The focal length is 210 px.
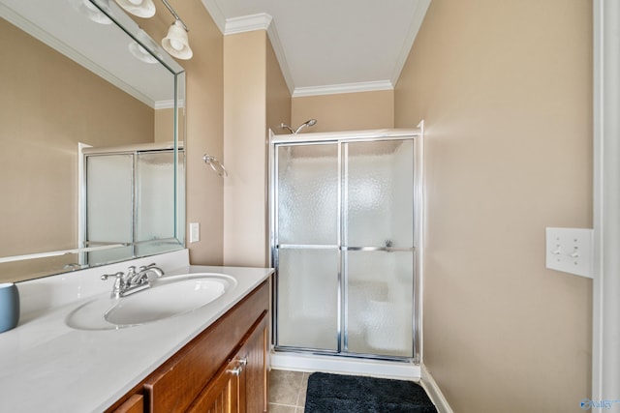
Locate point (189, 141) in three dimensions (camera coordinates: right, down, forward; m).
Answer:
(-0.69, -0.37, 1.22)

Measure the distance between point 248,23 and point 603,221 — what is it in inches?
79.2

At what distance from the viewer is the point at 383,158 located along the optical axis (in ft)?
5.31

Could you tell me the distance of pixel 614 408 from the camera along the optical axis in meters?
0.46

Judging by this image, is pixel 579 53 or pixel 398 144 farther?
pixel 398 144

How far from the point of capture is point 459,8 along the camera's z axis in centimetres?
100

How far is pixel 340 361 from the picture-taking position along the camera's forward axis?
5.15 feet

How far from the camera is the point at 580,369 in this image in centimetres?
53

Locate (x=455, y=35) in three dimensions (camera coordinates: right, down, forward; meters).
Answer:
(0.70, -0.83, 1.04)

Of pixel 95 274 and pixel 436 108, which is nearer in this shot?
pixel 95 274

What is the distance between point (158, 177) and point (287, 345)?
4.87 ft

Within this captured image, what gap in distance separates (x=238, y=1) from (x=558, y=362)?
2.25 m

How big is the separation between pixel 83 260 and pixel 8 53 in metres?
0.64

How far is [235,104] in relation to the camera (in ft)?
5.07

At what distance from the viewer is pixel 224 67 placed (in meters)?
1.56

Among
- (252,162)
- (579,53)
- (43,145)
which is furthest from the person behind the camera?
(252,162)

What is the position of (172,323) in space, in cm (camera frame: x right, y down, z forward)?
(-36, 31, 57)

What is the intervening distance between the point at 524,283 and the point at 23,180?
1524 mm

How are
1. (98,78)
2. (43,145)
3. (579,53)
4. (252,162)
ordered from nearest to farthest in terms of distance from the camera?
1. (579,53)
2. (43,145)
3. (98,78)
4. (252,162)

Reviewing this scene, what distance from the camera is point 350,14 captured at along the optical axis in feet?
4.93

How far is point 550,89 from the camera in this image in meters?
0.59

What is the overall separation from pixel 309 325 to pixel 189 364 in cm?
131

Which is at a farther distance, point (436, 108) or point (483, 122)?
point (436, 108)
